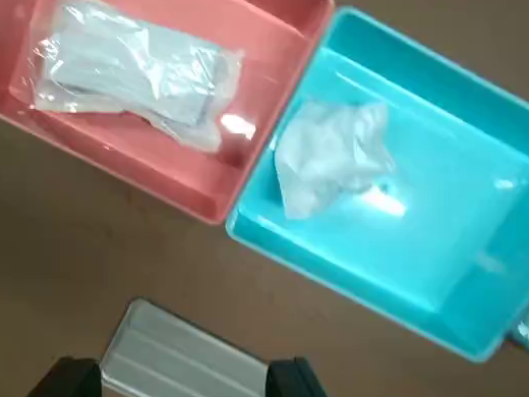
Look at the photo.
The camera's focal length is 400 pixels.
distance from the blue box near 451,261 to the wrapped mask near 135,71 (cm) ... 43.9
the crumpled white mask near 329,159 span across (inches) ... 4.7
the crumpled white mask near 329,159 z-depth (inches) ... 16.6
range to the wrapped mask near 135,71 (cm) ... 45.0
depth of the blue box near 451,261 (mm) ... 477
